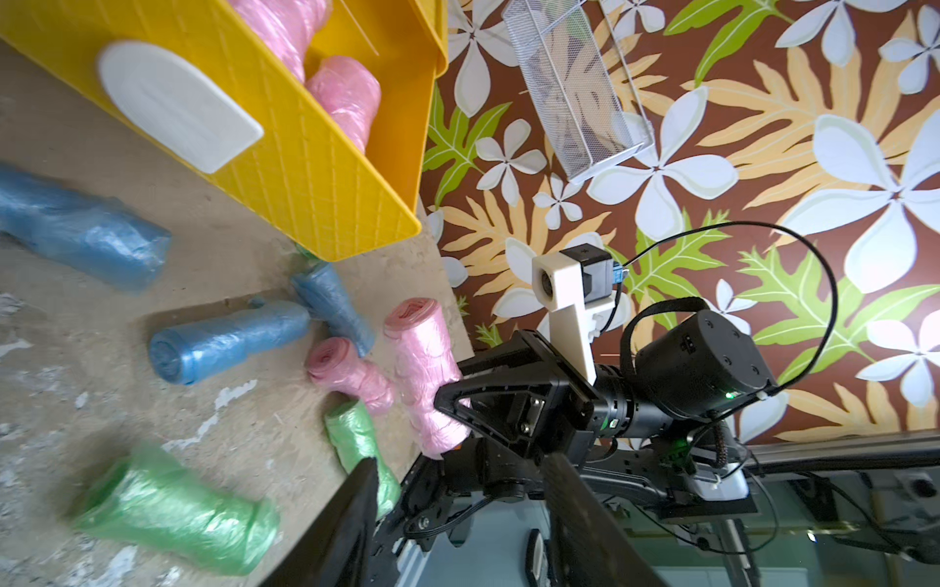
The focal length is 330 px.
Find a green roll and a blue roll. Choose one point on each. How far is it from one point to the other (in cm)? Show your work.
Green roll: at (152, 506), depth ≈ 17.8 cm
Blue roll: at (194, 351), depth ≈ 21.2 cm
Gap across the image ≈ 7.3 cm
Depth gap = 21.2 - 17.8 = 3.4 cm
Distance = √(gap across the image² + depth gap²) = √(7.3² + 3.4²) = 8.1 cm
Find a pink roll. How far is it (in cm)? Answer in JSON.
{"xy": [344, 86], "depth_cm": 18.6}
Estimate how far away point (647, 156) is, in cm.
57.6
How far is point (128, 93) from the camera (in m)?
0.102
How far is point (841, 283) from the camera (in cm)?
52.2
